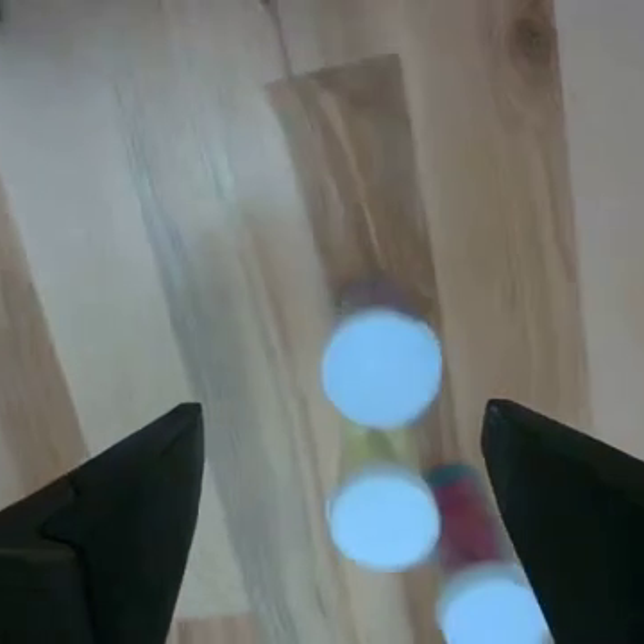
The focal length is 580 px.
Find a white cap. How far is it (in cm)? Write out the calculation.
Pixel: (381, 367)
Opposite edges: (381, 308), (381, 428)
Size in the image = 428 - 308 = 120 px
Physical size: about 2.6 cm
Depth = focal length * physical size / size in the image = 580 * 2.6 / 120 = 12.6 cm
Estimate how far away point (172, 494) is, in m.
0.085
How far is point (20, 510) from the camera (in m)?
0.065
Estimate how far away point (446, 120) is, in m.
0.169
